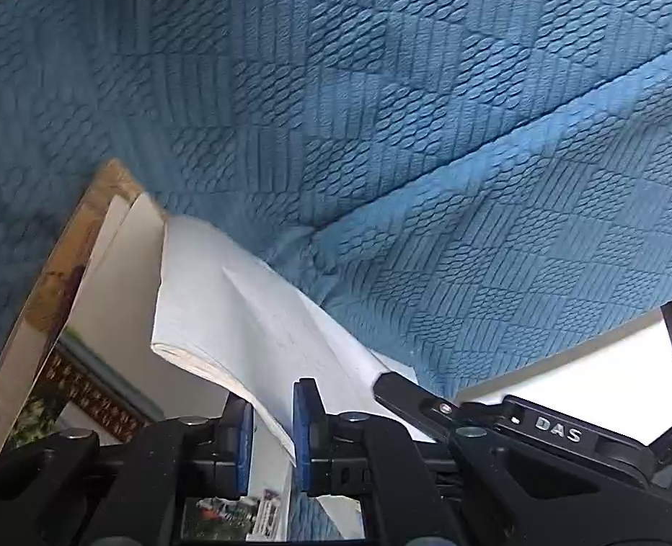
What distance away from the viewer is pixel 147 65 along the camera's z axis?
38.6 cm

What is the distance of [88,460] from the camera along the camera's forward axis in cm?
8.1

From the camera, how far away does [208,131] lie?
42.5 centimetres

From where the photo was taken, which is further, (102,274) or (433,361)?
(433,361)

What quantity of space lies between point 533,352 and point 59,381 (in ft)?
2.076

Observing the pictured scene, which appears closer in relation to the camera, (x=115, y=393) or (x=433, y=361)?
(x=115, y=393)

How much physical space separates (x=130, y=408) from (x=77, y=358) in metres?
0.037

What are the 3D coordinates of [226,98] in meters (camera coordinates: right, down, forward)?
(-0.089, -0.146, 0.425)

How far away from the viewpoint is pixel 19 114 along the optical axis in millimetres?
272

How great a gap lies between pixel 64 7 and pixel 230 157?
0.188 meters

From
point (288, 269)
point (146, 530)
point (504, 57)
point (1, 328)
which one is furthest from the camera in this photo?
point (288, 269)

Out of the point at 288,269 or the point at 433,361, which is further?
the point at 433,361

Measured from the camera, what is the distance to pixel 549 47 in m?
0.413

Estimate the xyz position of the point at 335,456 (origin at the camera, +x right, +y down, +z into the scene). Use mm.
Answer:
(0, 36, 101)

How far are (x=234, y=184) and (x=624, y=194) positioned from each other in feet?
1.295

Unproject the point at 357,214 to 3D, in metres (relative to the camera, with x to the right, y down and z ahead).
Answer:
(0.021, -0.057, 0.522)

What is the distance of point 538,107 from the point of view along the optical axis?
17.56 inches

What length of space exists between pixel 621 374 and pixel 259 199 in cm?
59.9

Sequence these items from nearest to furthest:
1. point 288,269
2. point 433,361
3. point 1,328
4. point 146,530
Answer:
point 146,530 < point 1,328 < point 288,269 < point 433,361

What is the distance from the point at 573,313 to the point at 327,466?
62.4cm

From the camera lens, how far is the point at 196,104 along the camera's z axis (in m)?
0.414

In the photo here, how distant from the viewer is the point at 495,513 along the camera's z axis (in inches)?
2.86

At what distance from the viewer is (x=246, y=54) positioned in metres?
0.410
